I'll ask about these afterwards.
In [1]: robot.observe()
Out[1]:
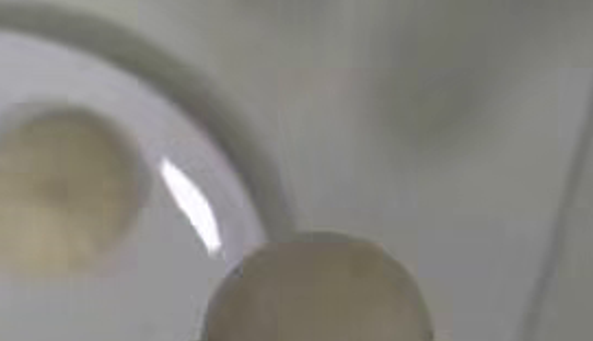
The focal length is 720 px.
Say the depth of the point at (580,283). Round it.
48 cm, roughly.
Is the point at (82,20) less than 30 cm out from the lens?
no
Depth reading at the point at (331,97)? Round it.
It's roughly 43 cm from the lens.
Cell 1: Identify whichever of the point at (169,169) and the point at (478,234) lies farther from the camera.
The point at (478,234) is farther.
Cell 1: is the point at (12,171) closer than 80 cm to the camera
yes
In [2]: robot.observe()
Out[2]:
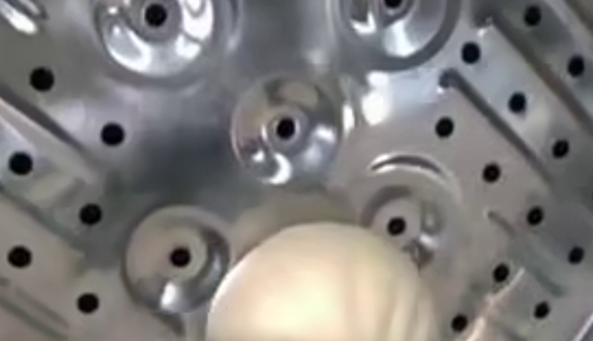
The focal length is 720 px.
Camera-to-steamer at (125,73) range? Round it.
That's 21 cm.
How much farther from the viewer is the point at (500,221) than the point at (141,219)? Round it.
By about 3 cm.
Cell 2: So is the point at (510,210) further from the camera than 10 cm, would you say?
yes
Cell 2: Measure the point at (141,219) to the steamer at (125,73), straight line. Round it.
About 4 cm, straight-line.
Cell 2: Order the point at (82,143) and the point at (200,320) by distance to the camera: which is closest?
The point at (82,143), I think.
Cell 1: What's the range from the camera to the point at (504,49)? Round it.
Close to 47 cm.
